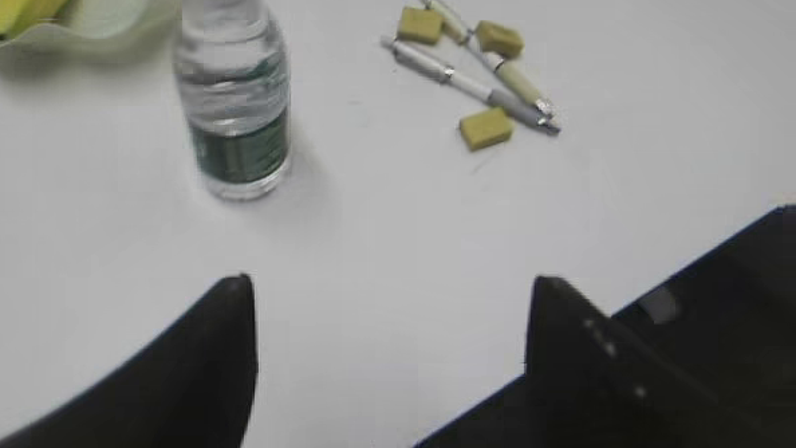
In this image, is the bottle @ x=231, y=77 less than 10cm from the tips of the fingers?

No.

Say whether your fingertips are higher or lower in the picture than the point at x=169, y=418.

Higher.

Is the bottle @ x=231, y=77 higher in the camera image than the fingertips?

Yes.

